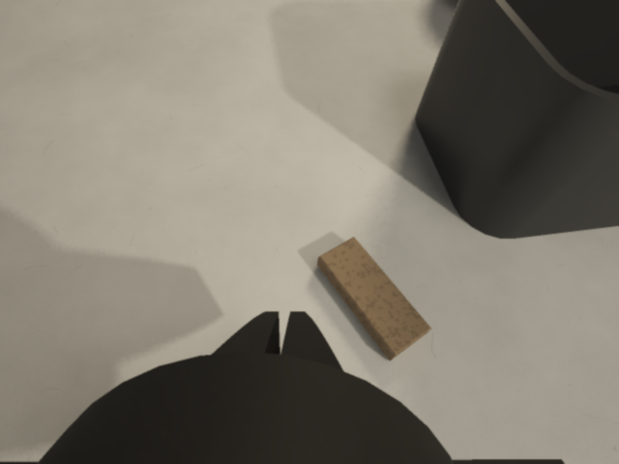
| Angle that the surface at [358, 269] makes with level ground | 0° |
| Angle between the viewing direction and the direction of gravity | 33° |
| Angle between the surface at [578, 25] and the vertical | 0° |
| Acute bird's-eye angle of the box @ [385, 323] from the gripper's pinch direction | 56° |
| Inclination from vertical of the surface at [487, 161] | 0° |
